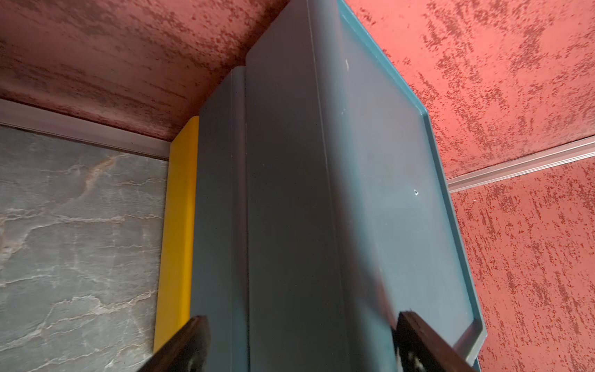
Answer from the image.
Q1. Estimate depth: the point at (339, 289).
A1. 8.4 cm

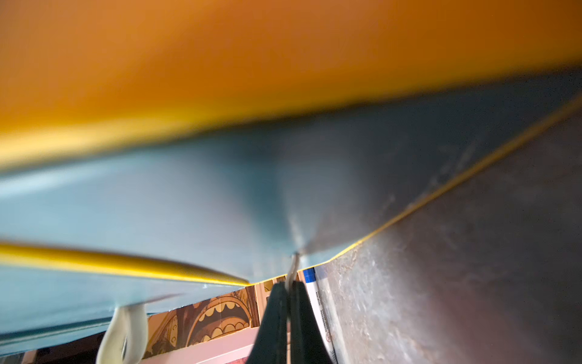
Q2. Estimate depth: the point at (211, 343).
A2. 29.6 cm

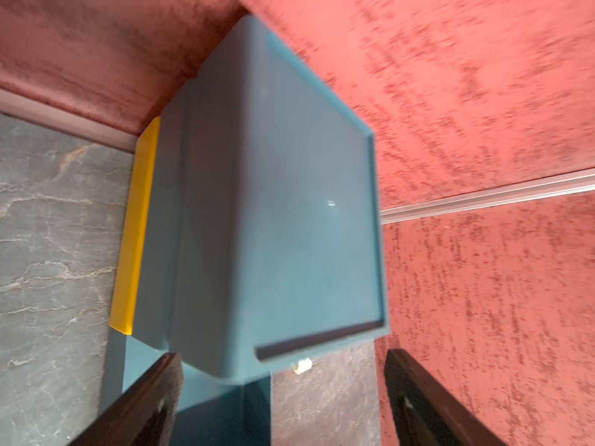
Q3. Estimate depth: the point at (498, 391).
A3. 58.5 cm

